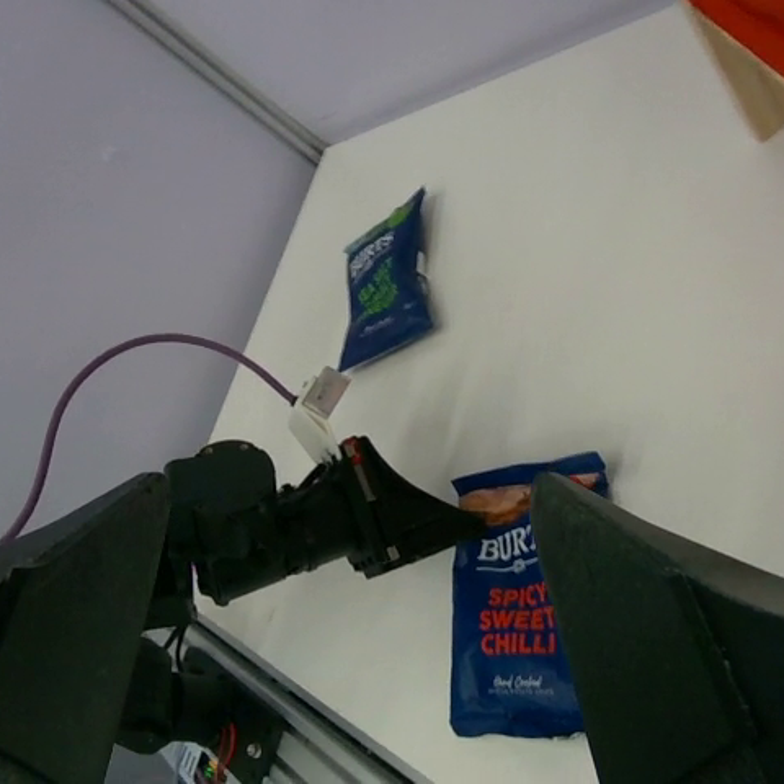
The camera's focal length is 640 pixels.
L/R of the blue bag at pixel (508, 681) w.r.t. gripper:
right
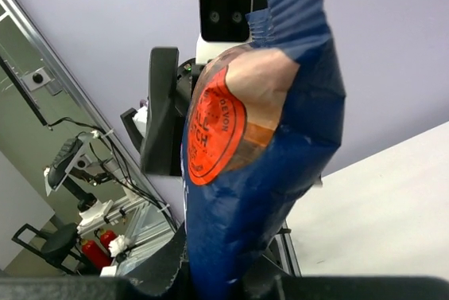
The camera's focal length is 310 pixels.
L/R of the blue bag at pixel (265, 123) w.r.t. gripper:
right
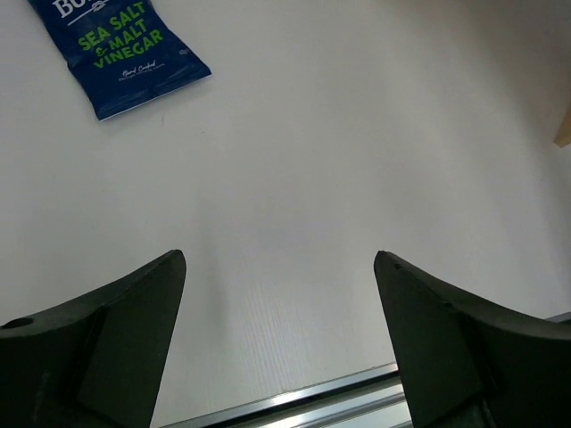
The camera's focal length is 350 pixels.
L/R of the blue bag at pixel (121, 53) w.r.t. gripper:
left
